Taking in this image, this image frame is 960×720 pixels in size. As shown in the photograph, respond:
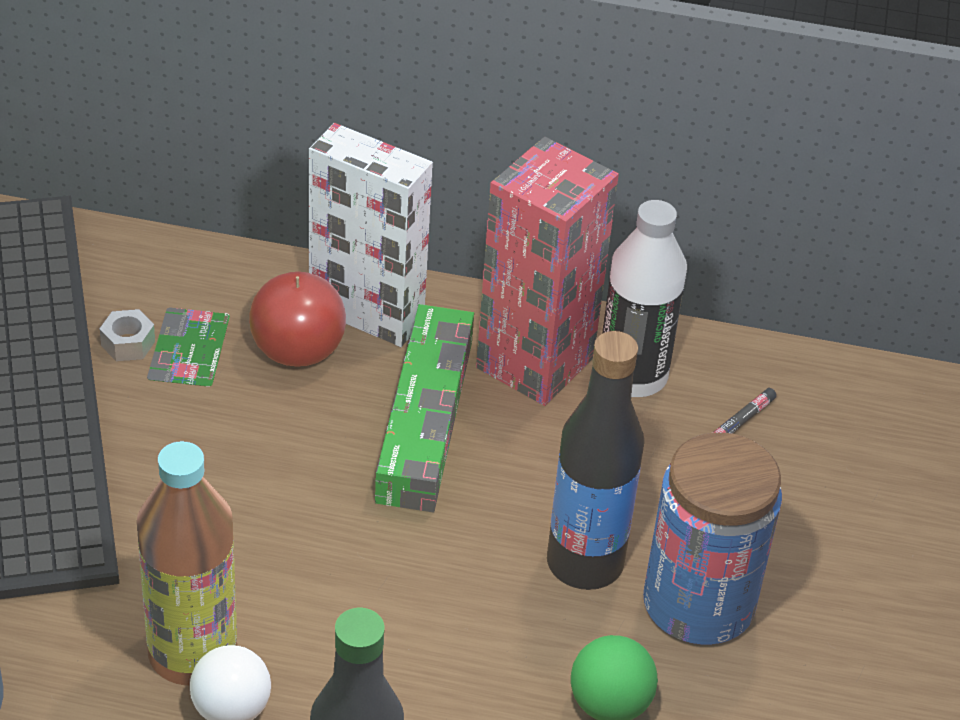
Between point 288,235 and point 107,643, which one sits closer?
point 107,643

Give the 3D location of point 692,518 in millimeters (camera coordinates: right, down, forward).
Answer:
(149, 111, 1514)

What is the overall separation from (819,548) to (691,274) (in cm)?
57.9

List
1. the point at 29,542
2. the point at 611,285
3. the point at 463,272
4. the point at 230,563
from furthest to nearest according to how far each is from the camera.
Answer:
the point at 463,272, the point at 611,285, the point at 29,542, the point at 230,563

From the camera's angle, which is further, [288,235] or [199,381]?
[288,235]

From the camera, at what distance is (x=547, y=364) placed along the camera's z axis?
5.688 ft

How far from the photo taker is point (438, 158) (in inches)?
85.13

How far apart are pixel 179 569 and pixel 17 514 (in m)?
0.23

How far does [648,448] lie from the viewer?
174.1cm

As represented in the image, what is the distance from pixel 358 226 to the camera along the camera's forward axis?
173.7cm

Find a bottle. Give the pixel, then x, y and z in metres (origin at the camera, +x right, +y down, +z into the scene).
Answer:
(648,294), at (0.133, -0.052, 1.698)

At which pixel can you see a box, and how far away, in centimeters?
(424,409), 170.6 centimeters

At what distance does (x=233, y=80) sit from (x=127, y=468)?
57.9cm

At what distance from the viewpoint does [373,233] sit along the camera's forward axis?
1.73m

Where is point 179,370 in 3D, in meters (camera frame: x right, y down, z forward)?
(-0.247, 0.009, 1.771)

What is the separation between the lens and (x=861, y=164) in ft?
6.77

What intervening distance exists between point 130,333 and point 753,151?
647 millimetres

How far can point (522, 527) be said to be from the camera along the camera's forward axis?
1675 millimetres

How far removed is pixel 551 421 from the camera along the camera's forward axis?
5.762 feet
